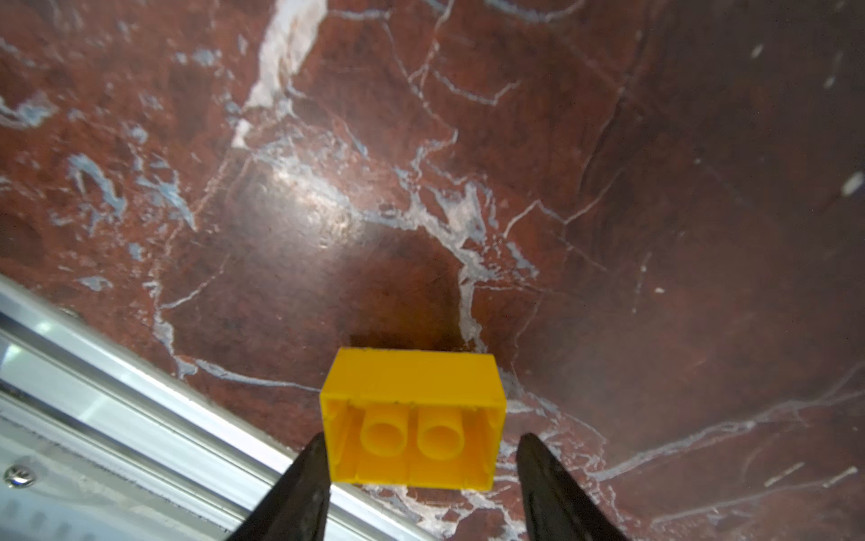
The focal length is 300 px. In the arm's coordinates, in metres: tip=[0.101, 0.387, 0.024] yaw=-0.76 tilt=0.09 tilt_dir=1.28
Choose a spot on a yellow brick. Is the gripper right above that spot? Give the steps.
Yellow brick: at (412, 379)
Going straight down, the gripper lands at: (425, 444)
Offset right in the picture: about -0.004 m
Offset up in the picture: about 0.023 m
Picture right, in the arm's axes = (cos(yaw), sin(yaw)) = (cos(-0.76), sin(-0.76)) = (0.725, -0.689)
Picture up, in the arm's axes = (-sin(yaw), cos(yaw)) = (0.689, 0.725)
Move = offset right * picture right + offset up * picture up = -0.004 * (0.725, -0.689) + 0.023 * (0.689, 0.725) = (0.013, 0.019) m
Target = tip + move = (0.101, 0.387) + (0.013, 0.019) = (0.114, 0.406) m
Distance to move = sqrt(0.013^2 + 0.019^2) = 0.023 m
Lined up (within 0.02 m)? 0.023 >= 0.02, so no
